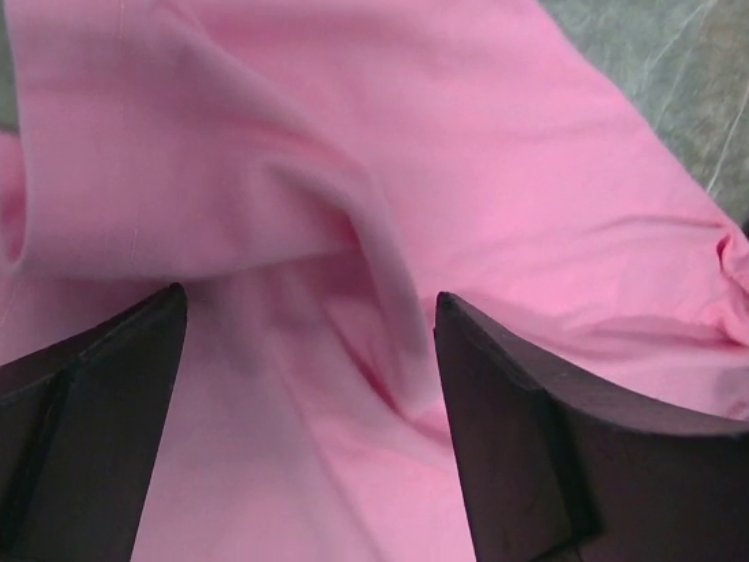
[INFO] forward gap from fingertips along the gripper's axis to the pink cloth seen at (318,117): 4.7 centimetres
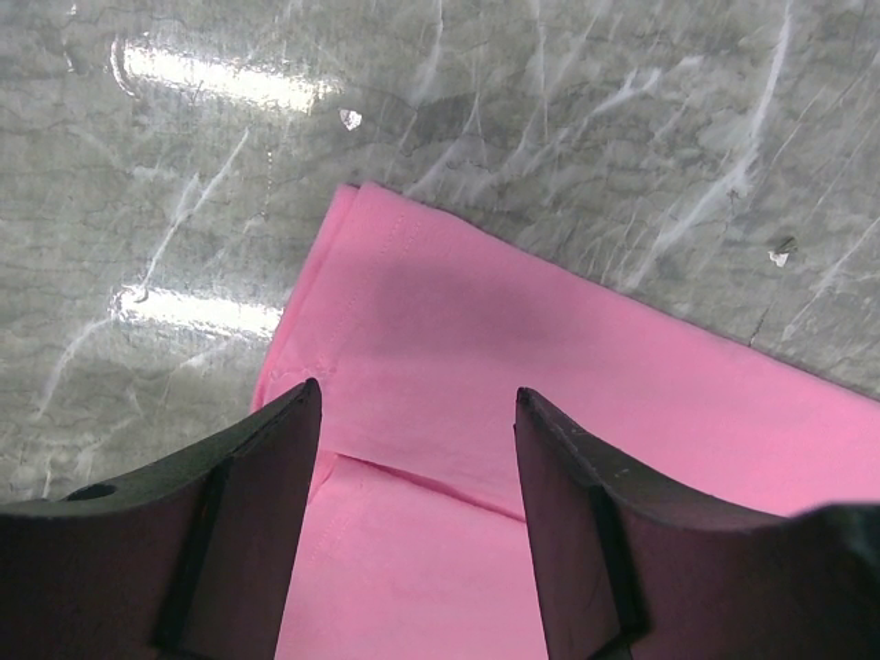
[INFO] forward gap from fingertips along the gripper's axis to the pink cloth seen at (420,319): 5.2 centimetres
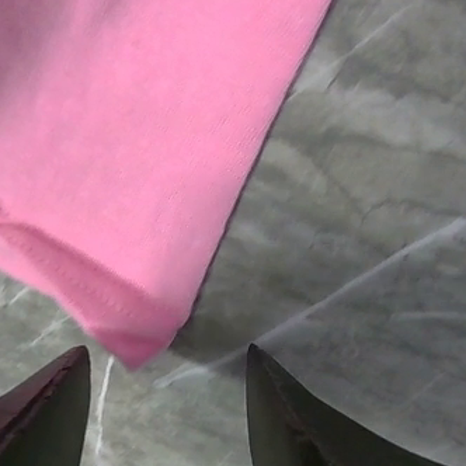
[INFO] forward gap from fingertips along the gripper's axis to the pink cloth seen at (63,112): 3.2 centimetres
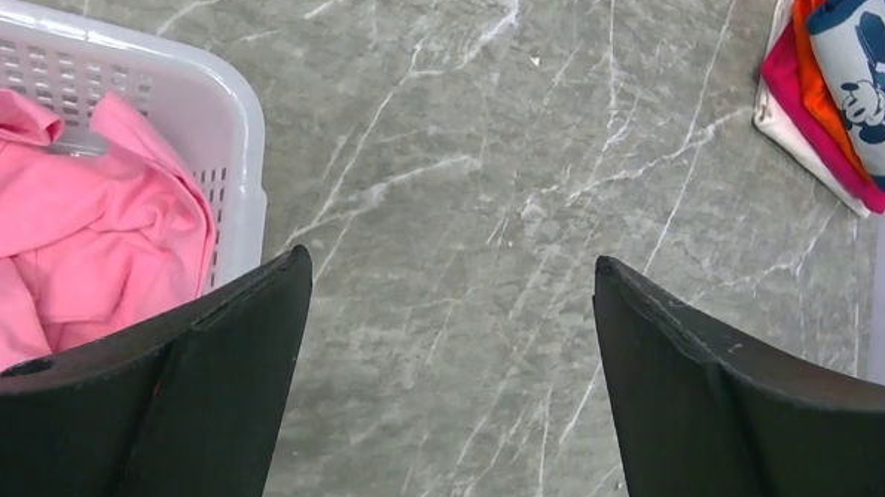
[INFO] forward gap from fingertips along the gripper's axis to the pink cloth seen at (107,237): 9.4 centimetres
